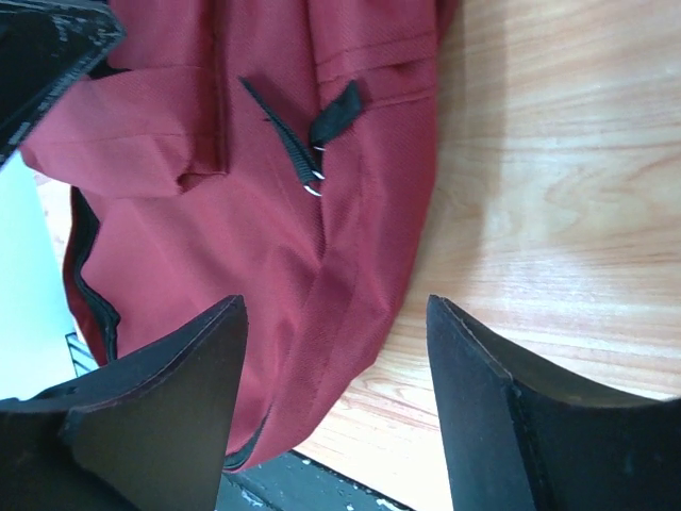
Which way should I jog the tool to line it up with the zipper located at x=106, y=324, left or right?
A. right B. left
B.
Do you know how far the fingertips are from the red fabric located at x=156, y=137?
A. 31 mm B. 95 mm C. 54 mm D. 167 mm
B.
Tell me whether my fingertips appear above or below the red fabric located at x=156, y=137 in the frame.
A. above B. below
B.
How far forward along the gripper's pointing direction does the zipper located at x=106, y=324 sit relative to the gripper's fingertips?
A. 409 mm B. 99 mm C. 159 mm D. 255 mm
B.
